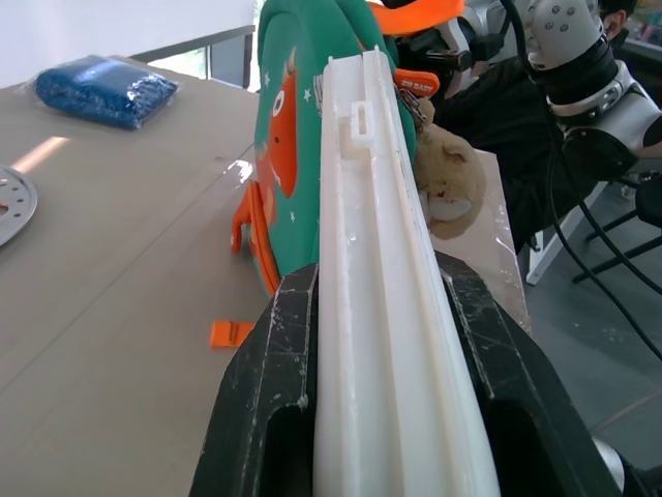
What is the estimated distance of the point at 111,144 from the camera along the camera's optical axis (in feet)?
1.770

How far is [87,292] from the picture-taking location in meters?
0.343

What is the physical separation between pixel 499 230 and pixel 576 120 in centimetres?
20.2

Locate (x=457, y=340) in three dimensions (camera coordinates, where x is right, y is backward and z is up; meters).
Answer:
(0.019, -0.063, -0.014)

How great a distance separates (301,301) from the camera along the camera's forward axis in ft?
0.249

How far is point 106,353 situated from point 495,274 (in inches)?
15.22

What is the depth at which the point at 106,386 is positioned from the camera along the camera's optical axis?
28.1cm

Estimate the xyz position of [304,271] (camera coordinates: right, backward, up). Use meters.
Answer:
(-0.006, -0.087, -0.005)

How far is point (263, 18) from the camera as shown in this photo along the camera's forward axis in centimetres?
22.5

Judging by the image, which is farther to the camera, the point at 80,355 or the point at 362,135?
the point at 80,355

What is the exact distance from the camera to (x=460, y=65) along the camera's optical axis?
0.284 m

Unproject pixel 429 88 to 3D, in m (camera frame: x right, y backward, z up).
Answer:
(0.046, -0.190, 0.075)

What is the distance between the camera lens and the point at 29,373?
0.913 feet

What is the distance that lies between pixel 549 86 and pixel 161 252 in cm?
37.8

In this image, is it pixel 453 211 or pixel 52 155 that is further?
pixel 52 155

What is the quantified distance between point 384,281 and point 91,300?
1.114 ft

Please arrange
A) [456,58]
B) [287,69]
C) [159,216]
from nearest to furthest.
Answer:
[287,69], [456,58], [159,216]

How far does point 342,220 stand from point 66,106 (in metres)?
0.638

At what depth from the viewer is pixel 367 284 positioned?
0.072 meters

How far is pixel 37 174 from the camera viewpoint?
1.508 ft

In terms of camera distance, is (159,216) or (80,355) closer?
(80,355)

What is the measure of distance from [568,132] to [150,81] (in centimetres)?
56.6

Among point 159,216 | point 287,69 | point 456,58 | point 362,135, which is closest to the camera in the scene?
point 362,135
